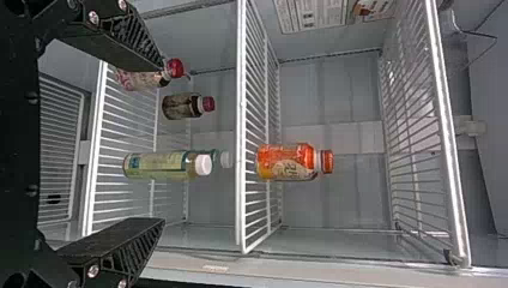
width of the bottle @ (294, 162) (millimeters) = 62
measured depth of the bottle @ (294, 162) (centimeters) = 44.0
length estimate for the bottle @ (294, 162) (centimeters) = 12.9
